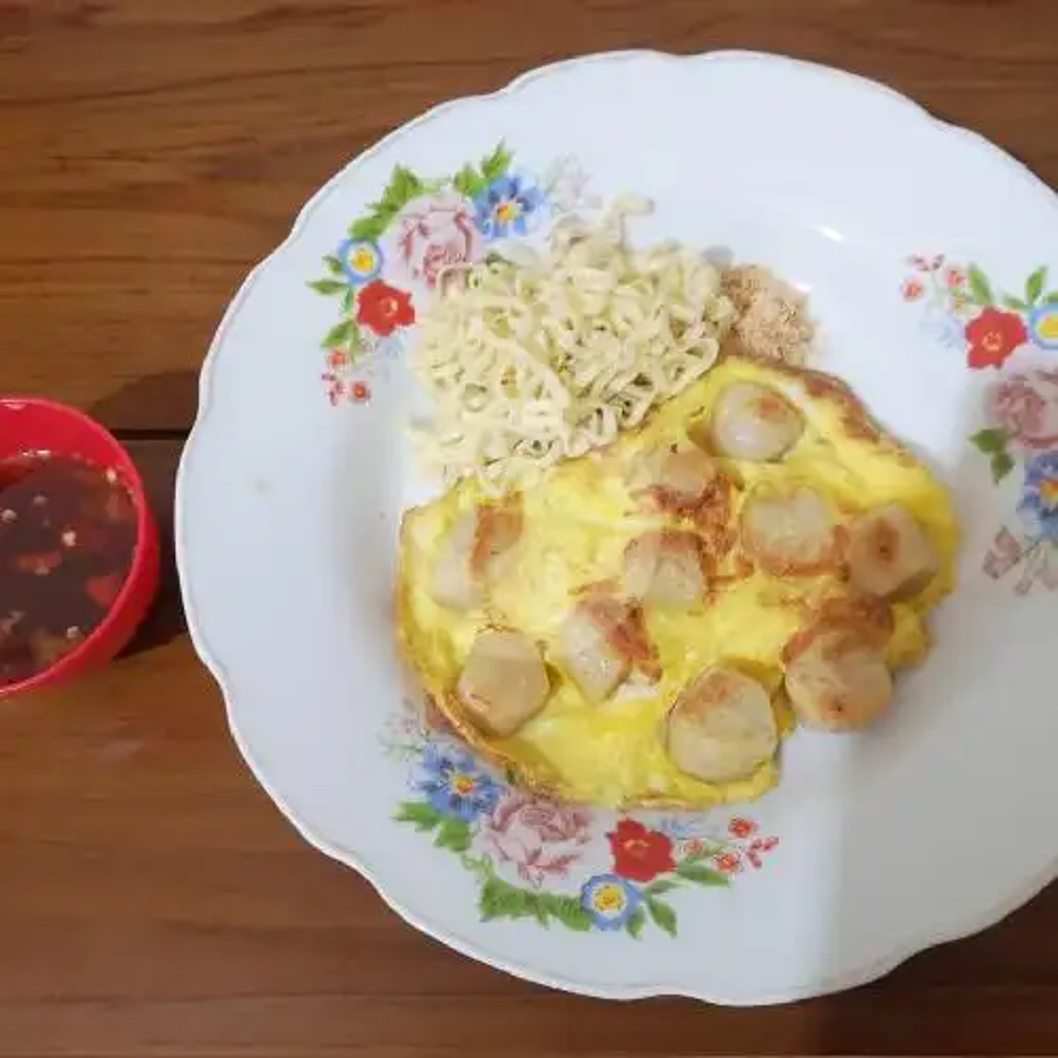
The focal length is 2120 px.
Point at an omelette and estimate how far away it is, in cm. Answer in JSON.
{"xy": [682, 593], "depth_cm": 52.7}
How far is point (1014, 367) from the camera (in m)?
0.54
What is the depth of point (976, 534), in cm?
53.5
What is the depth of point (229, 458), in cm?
53.2
